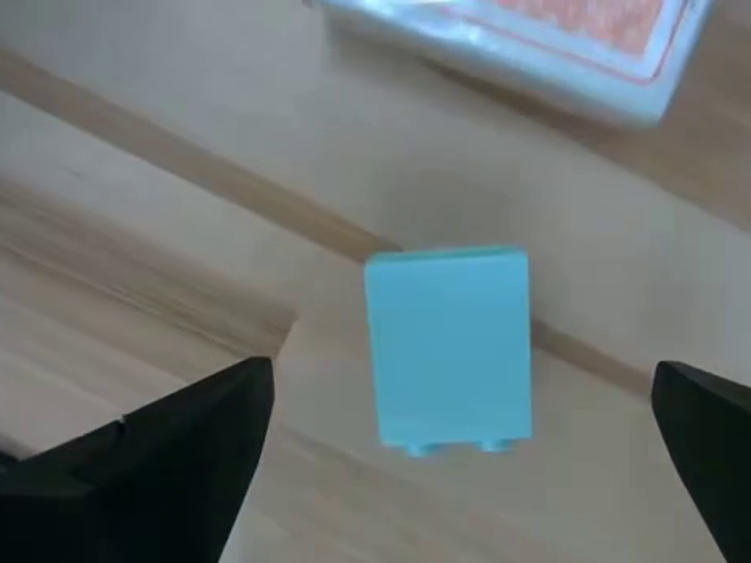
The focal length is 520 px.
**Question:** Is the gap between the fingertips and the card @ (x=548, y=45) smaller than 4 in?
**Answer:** Yes

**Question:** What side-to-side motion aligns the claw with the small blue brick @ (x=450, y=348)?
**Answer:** 0.2 in left

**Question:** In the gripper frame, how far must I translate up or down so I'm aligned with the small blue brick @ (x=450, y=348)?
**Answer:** 0.4 in up

